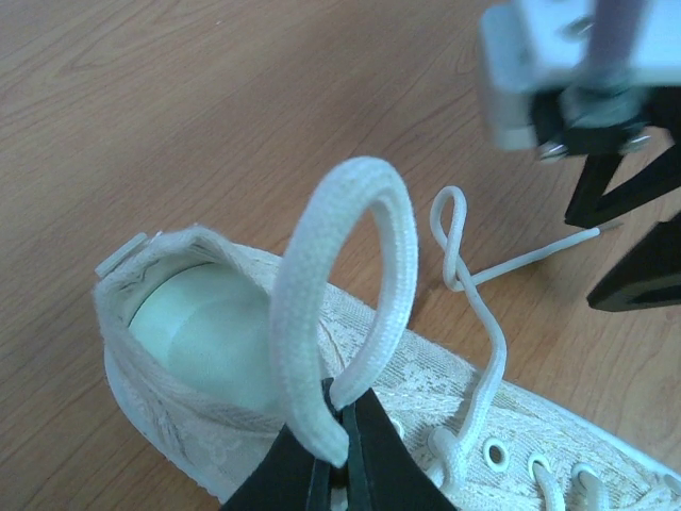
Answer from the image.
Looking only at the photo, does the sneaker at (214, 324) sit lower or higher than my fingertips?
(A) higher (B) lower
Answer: A
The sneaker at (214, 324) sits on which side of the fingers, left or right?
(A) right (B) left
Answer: B
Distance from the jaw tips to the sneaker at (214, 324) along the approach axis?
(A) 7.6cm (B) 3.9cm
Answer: B
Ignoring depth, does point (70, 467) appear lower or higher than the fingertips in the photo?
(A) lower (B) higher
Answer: A
